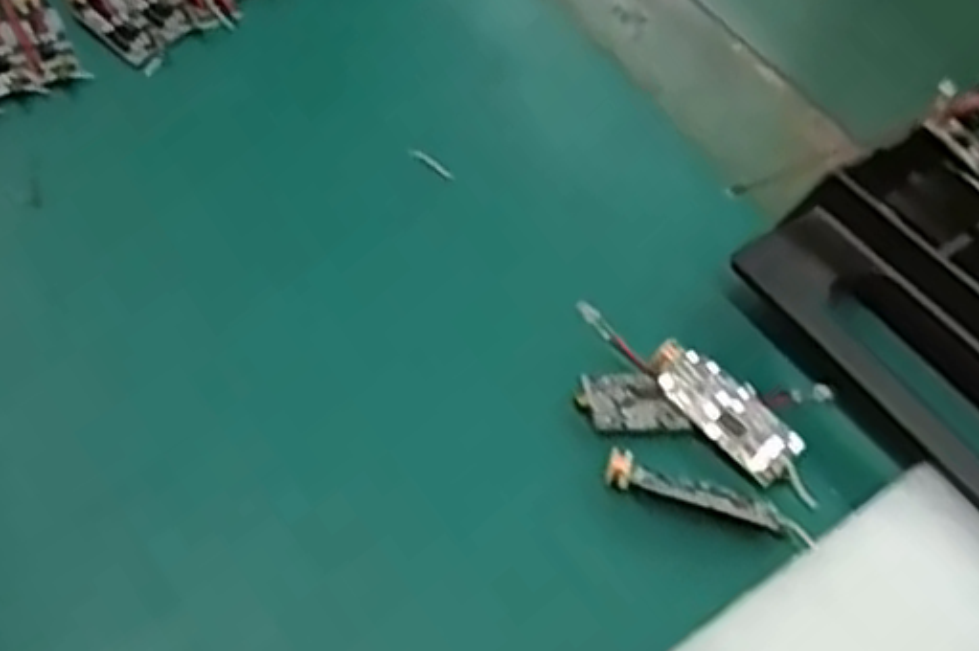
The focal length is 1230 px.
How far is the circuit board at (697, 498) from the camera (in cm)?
31.8
